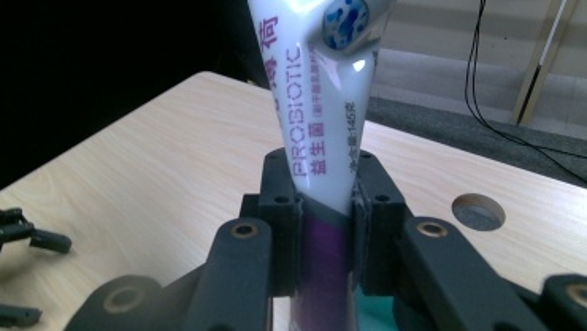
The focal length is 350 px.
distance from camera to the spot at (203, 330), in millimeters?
48 mm, roughly.
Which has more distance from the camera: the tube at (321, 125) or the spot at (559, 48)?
The spot at (559, 48), it's more distant.
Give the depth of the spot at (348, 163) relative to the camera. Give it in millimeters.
It's roughly 82 mm from the lens.
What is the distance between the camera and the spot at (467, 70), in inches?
55.4 in.
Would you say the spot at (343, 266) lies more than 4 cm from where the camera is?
yes
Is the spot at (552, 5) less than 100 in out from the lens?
yes
